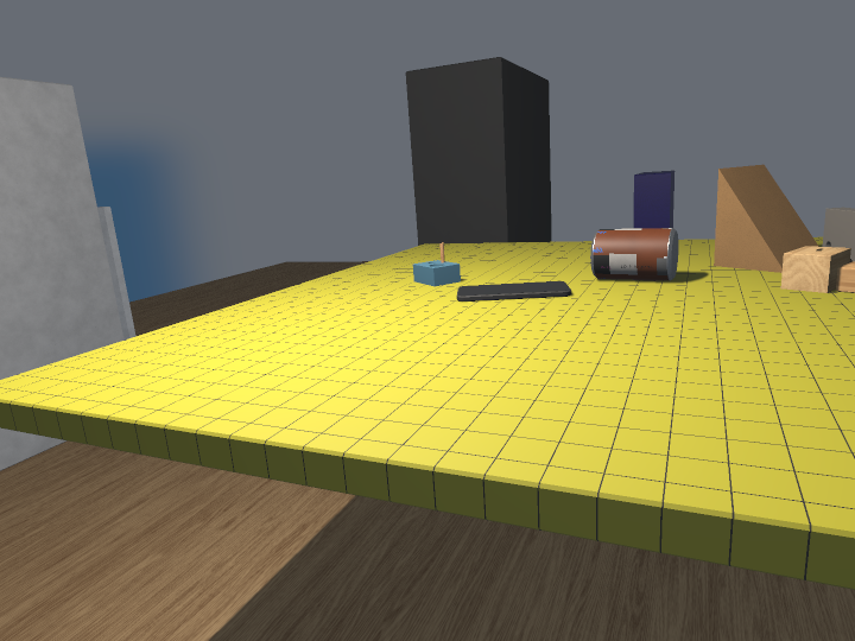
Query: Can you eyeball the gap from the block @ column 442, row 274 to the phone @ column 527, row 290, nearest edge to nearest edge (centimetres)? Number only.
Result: 6.6
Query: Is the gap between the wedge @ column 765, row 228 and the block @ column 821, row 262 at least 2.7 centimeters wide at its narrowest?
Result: Yes.
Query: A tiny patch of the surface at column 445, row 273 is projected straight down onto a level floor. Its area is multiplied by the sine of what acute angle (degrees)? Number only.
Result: 1
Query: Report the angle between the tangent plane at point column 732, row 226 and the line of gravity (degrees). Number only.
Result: 0
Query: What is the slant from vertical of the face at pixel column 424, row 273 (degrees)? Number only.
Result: 1
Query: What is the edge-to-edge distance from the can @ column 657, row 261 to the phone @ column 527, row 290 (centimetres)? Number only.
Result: 5.0
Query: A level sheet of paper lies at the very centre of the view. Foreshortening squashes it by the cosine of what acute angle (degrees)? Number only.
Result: 76
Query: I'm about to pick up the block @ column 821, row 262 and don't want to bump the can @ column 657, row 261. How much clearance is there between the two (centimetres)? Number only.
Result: 13.0
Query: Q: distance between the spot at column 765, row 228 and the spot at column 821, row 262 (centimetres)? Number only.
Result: 17.7
